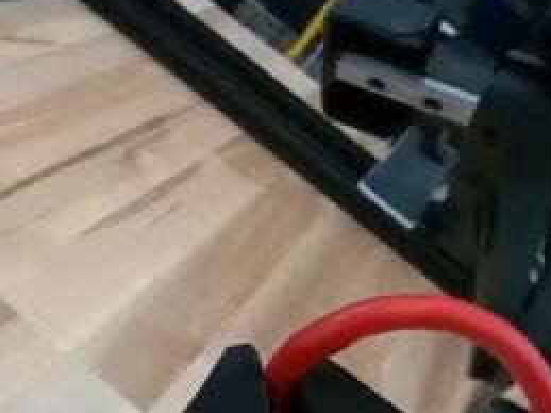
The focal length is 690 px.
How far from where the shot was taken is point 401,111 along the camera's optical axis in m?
0.244

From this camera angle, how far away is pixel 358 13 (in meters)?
0.225

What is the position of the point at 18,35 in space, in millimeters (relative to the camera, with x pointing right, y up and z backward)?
(-178, 118, -468)

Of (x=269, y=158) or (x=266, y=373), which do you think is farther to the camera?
(x=269, y=158)

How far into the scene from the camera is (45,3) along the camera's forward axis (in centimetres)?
52.4

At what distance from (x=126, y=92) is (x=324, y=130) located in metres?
0.173

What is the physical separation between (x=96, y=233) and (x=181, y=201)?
77mm

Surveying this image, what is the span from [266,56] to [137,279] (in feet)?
1.250

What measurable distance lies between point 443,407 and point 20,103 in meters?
0.314

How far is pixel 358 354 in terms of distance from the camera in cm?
41.0

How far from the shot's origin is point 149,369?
31.3cm

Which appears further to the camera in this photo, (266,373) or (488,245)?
(488,245)

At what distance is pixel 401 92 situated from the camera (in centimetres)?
23.6

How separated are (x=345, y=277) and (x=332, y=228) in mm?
50

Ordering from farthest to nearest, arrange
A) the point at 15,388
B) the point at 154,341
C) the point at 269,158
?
the point at 269,158 → the point at 154,341 → the point at 15,388

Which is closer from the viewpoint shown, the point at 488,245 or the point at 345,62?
the point at 488,245

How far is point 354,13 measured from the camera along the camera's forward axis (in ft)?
0.737

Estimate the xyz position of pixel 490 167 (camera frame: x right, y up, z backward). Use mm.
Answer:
(63, 11, -215)

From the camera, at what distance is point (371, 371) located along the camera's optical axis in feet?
1.325

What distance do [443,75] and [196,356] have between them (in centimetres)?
18.1

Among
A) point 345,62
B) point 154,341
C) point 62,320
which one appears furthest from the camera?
point 154,341

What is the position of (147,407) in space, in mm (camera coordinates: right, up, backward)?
(-57, -89, -295)

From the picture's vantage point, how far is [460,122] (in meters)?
0.233
